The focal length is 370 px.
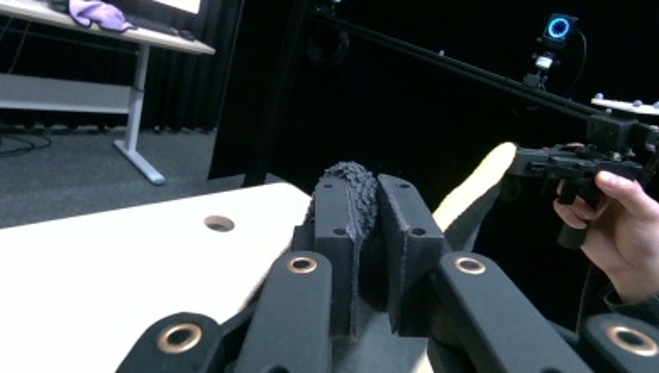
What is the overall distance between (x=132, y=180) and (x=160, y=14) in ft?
2.94

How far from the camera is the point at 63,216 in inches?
58.75

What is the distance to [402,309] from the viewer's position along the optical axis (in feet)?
0.26

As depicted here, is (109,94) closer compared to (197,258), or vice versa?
(197,258)

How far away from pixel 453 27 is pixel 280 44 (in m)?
0.77

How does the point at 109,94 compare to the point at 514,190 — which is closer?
the point at 514,190

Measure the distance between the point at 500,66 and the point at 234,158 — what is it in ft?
4.06

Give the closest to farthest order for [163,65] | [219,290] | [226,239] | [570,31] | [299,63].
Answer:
[219,290]
[226,239]
[570,31]
[299,63]
[163,65]

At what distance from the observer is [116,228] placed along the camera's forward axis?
50.4 centimetres

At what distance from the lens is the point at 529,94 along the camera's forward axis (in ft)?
3.94

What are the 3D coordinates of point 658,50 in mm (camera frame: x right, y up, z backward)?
(954, 396, -1053)

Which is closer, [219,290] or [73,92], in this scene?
[219,290]

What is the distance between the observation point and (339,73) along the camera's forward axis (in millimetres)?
1663

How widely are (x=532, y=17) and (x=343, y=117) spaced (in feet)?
2.67

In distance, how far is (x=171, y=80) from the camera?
2.45 metres

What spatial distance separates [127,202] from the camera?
1.72 meters

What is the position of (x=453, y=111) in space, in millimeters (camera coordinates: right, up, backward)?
(471, 288, -1391)

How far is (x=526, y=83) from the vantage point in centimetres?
121.2

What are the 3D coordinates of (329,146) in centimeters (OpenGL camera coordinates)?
(0.0, 18.9, -173.9)

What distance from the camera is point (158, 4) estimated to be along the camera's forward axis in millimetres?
1884

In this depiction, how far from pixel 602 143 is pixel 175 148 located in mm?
2473

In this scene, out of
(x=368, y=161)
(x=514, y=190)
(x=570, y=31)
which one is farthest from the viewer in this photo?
(x=368, y=161)

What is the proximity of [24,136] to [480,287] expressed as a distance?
8.283 ft
